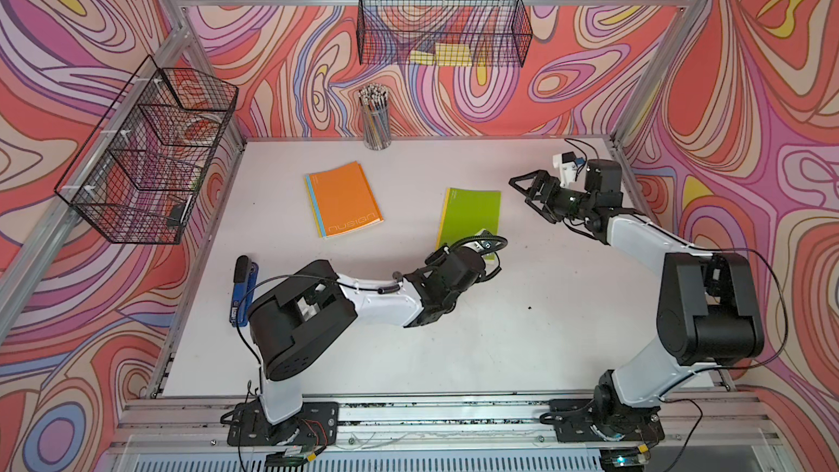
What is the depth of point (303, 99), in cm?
115.3
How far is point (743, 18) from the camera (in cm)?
79.8
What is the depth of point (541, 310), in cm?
89.2
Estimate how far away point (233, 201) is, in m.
1.096
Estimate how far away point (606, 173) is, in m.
0.731
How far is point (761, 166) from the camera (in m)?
0.753
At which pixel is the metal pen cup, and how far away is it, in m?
(376, 109), 1.090 m
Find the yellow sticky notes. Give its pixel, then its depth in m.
(454, 56), 0.841 m
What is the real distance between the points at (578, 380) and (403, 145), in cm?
75.9
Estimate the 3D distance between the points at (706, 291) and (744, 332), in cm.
6.2
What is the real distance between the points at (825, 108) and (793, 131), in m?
0.062
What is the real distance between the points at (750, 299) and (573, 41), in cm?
74.6
